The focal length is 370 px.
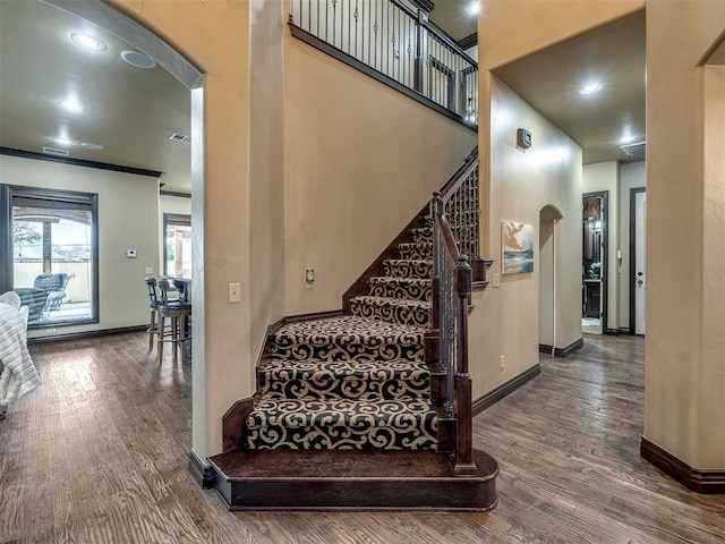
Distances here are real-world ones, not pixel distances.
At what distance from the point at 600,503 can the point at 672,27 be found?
2.97 meters

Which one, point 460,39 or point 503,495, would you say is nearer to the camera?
point 503,495

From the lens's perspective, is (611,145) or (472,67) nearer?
(611,145)

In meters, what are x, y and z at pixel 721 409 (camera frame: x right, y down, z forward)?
(2.16, 0.83, 2.21)

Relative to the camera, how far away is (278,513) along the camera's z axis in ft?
6.77

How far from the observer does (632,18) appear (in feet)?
8.74

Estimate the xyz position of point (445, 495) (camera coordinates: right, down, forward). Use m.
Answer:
(0.47, 1.26, 2.07)

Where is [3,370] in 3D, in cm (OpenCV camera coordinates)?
(-308, 84, 316)

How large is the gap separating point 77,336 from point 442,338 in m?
6.57

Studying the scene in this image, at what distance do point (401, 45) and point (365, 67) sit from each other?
1.84 metres

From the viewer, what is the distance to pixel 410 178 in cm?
493

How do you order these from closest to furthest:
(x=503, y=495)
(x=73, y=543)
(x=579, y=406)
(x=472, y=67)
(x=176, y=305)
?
1. (x=73, y=543)
2. (x=503, y=495)
3. (x=579, y=406)
4. (x=176, y=305)
5. (x=472, y=67)

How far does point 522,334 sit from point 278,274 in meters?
2.76

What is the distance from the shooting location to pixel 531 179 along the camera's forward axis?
4219 millimetres

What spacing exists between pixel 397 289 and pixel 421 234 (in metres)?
1.04

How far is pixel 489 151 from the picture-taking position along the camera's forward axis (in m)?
3.41

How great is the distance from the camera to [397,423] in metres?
2.39

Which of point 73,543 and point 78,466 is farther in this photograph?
point 78,466

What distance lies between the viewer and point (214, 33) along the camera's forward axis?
2275 millimetres

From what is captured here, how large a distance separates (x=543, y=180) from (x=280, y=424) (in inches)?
159

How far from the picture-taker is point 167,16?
205 centimetres

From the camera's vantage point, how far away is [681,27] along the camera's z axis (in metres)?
2.30

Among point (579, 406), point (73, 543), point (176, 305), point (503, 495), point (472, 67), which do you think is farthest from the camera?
point (472, 67)
